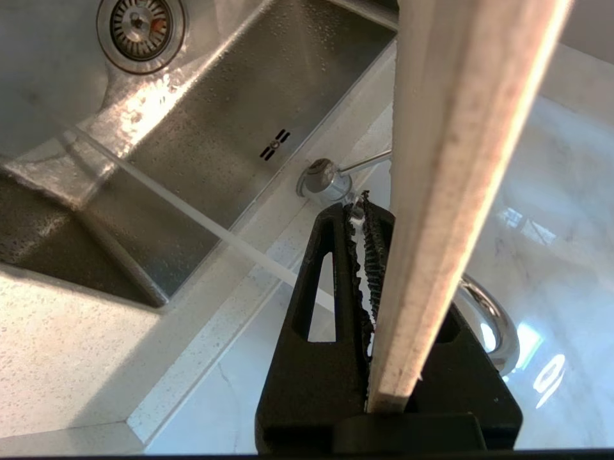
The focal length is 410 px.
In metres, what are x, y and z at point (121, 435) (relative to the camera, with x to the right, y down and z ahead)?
(-0.234, 0.259, 0.523)

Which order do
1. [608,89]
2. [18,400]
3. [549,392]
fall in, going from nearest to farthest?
1. [18,400]
2. [549,392]
3. [608,89]

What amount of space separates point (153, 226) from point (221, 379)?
0.728 ft

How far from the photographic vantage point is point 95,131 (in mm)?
521

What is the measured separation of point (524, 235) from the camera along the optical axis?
1.814ft

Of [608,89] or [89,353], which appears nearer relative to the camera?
[89,353]

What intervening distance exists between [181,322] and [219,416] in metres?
0.133

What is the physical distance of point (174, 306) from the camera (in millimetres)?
496

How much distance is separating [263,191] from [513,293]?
350mm

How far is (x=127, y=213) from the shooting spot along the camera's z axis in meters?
0.546

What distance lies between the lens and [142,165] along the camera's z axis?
1.849 ft

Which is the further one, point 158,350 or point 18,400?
point 158,350

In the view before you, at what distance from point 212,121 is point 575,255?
20.53 inches

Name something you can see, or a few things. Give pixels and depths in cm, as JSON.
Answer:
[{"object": "stainless steel sink", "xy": [217, 134], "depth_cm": 56.1}]

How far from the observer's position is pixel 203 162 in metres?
0.551

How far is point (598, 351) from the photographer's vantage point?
497 millimetres

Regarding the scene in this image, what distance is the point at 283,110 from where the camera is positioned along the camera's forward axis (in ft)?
1.833

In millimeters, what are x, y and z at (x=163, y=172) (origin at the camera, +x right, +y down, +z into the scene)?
(-191, -76, 555)
